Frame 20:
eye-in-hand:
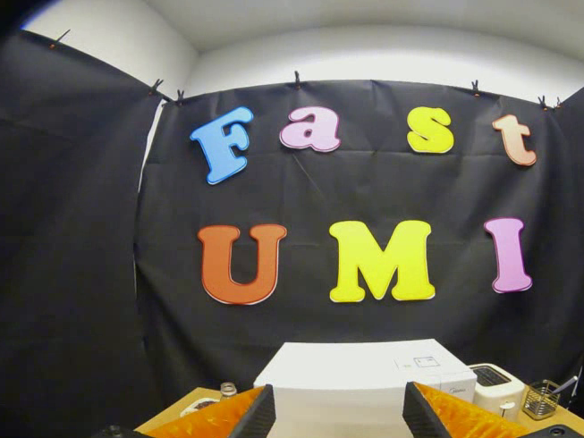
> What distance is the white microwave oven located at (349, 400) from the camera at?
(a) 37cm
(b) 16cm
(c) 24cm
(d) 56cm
(a) 37cm
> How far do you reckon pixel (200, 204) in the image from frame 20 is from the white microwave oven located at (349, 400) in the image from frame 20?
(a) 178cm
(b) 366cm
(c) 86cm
(c) 86cm
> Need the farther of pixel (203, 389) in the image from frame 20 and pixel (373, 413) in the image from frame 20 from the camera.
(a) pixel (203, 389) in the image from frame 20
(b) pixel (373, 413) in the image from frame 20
(a) pixel (203, 389) in the image from frame 20
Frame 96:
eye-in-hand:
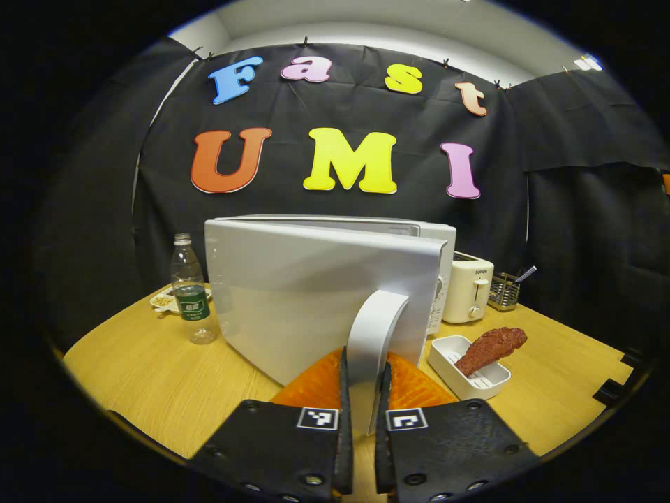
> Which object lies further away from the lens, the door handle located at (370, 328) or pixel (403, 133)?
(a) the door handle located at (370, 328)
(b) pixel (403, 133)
(b) pixel (403, 133)
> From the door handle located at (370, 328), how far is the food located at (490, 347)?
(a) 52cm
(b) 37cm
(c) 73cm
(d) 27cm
(d) 27cm
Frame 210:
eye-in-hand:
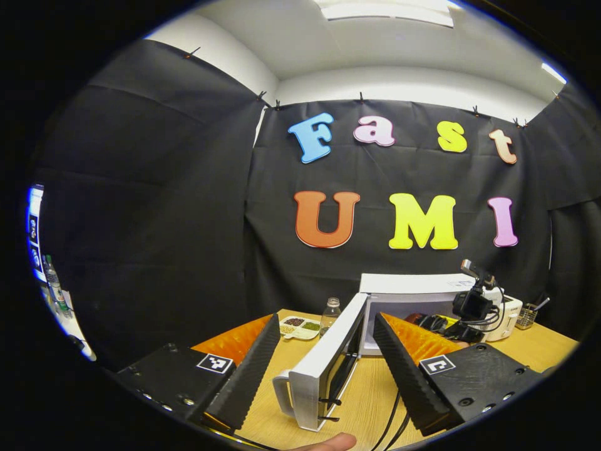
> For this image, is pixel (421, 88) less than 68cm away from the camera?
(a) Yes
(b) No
(b) No
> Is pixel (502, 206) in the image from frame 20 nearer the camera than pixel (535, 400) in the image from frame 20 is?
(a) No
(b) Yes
(a) No
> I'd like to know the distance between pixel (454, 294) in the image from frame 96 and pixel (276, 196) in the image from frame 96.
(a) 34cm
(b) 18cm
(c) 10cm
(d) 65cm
(d) 65cm
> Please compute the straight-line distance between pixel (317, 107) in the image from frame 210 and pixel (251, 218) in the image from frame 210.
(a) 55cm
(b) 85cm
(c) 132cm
(b) 85cm
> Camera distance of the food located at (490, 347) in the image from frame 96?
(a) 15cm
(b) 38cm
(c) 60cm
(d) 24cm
(d) 24cm
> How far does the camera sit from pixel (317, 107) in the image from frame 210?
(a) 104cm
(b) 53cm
(a) 104cm
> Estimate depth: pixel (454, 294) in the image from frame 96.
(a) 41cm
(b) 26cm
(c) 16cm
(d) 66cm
(a) 41cm
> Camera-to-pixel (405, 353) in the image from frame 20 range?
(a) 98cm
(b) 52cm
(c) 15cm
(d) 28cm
(b) 52cm
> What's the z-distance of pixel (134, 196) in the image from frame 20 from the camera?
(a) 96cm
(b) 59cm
(a) 96cm
